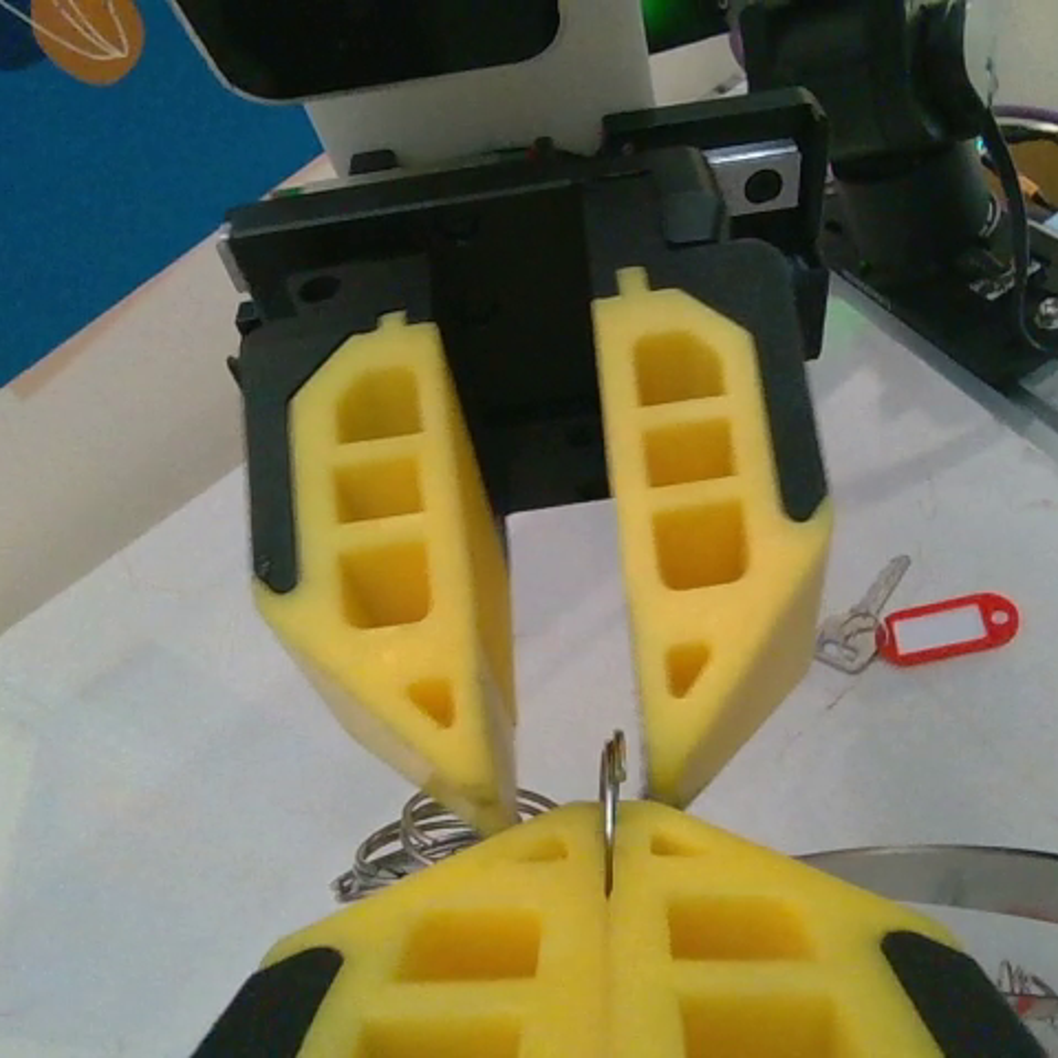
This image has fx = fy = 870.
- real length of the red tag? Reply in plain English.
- 4.8 cm or so.
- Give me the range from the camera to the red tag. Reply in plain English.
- It's about 30.2 cm away.
